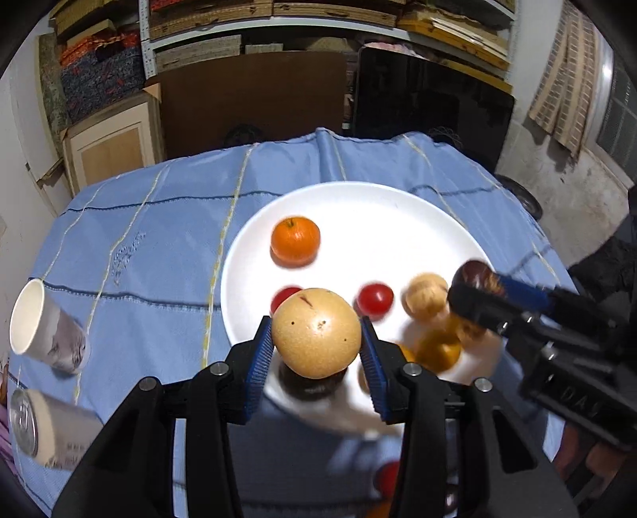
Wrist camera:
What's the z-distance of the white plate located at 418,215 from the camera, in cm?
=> Looks like 26.3 cm.
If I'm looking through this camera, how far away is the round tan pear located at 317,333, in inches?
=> Around 3.8 in.
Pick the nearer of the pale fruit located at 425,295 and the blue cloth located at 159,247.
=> The pale fruit is nearer the lens.
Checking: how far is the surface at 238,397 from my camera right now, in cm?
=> I'd estimate 6.7 cm.
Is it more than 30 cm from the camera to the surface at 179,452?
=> No.
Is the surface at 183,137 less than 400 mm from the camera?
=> No.
